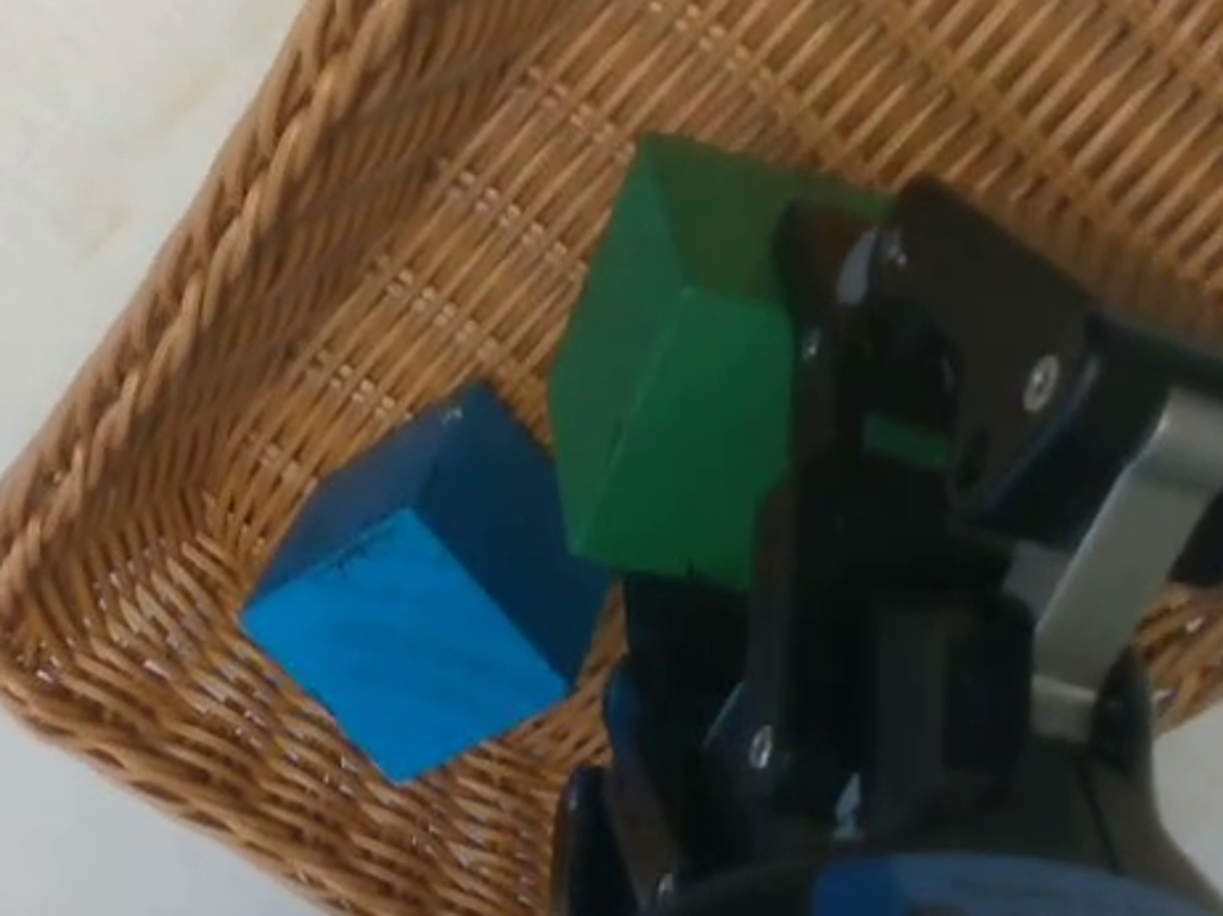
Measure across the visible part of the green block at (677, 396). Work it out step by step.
True span ≈ 7.3 cm
Opposite edges: (615, 567), (764, 163)
Span in the image = √((764 - 615)² + (567 - 163)²) = 431 px
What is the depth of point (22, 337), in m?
0.371
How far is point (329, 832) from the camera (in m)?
0.367
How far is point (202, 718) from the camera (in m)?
0.366
